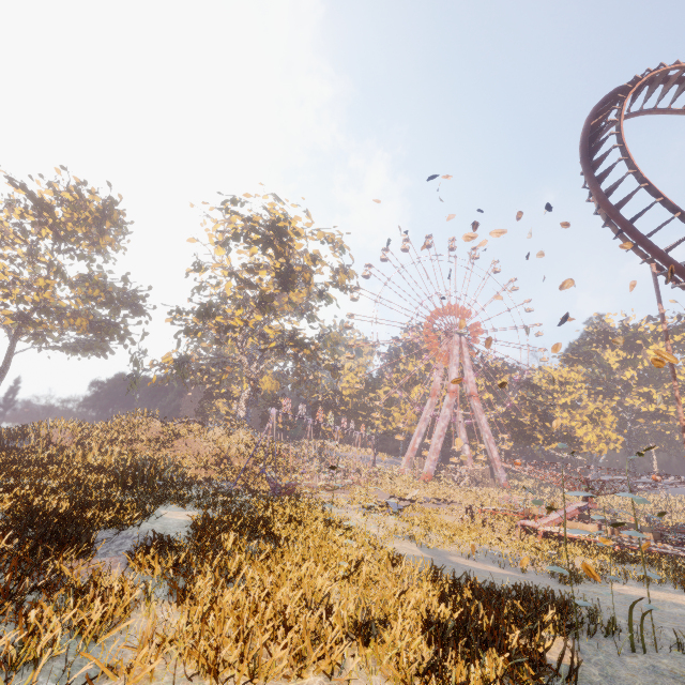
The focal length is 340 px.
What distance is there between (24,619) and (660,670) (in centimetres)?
889

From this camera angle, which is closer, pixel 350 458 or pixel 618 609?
pixel 618 609

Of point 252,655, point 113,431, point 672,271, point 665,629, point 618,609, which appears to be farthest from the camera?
point 113,431

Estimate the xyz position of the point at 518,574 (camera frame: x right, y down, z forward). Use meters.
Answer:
(5.60, 7.37, 10.89)

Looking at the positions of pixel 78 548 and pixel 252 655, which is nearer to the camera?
pixel 252 655

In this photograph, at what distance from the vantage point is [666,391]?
174 feet

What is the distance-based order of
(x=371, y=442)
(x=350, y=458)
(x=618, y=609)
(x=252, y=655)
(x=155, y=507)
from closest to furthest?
(x=252, y=655), (x=618, y=609), (x=155, y=507), (x=371, y=442), (x=350, y=458)

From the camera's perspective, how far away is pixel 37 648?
3.87 metres

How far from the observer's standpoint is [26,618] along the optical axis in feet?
14.2

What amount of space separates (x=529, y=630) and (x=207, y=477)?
26535 millimetres

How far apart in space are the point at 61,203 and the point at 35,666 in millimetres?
52115

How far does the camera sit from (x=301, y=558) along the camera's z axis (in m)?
7.68

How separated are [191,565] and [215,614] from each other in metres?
2.11

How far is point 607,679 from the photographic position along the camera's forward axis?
4695mm

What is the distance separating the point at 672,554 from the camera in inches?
562

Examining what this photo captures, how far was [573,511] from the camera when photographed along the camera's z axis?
20.3 meters

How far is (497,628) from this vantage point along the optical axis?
5.20 m

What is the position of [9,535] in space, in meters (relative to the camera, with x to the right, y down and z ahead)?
(-6.89, 3.99, 7.08)

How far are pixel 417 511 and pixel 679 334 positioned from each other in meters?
60.4

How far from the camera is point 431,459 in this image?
5366cm

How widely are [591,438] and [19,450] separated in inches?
2279

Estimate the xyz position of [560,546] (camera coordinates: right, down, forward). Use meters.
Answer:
(10.12, 9.47, 15.91)

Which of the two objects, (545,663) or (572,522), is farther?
(572,522)
